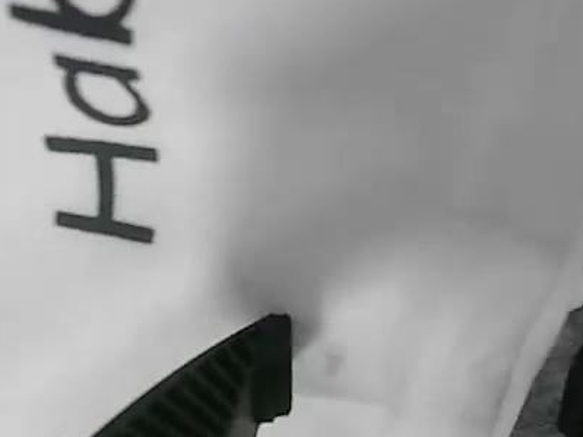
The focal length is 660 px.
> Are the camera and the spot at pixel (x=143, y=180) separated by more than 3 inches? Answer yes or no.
yes
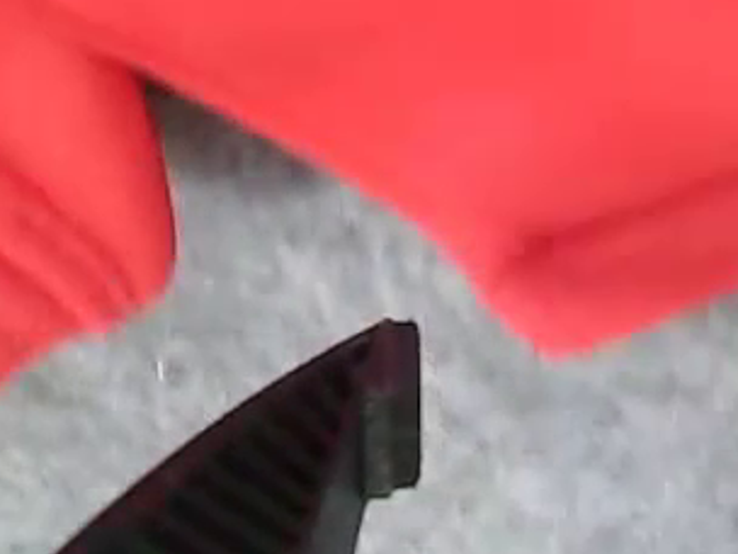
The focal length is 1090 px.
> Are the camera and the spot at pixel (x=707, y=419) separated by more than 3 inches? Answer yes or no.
yes
